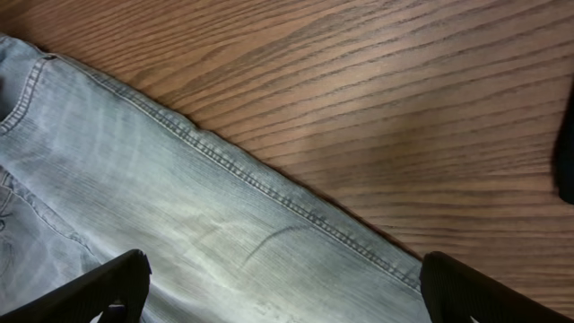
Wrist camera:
how far till the fingertips are even with the denim
In centimetres, please. Roughly is fine. Spell it out.
seventeen centimetres

Looking at the image, how far left or right of the fingertips is the denim? In centimetres, please. Roughly is fine. Spell it out.
sixteen centimetres to the left

